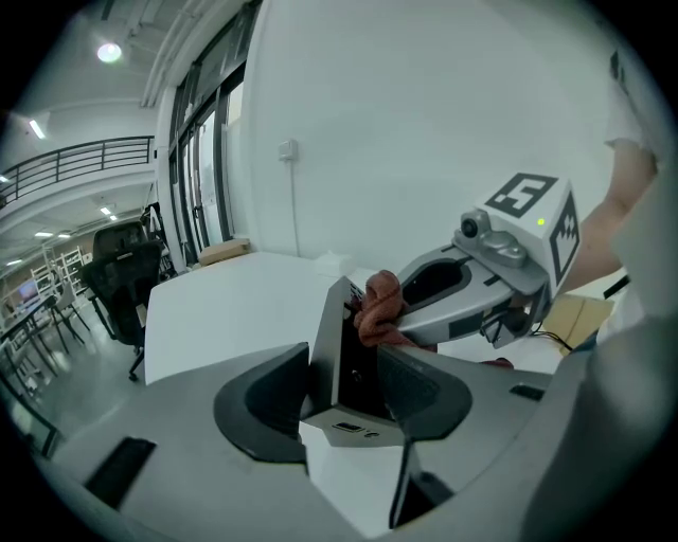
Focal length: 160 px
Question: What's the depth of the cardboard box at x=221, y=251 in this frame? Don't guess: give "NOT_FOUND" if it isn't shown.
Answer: It's about 769 mm away.

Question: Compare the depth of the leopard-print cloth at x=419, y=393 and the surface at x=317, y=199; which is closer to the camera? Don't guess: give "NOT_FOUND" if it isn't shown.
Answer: NOT_FOUND

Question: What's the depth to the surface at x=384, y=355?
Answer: Looks like 85 mm.

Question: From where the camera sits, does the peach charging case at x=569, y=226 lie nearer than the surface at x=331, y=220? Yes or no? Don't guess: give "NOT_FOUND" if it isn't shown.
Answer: NOT_FOUND

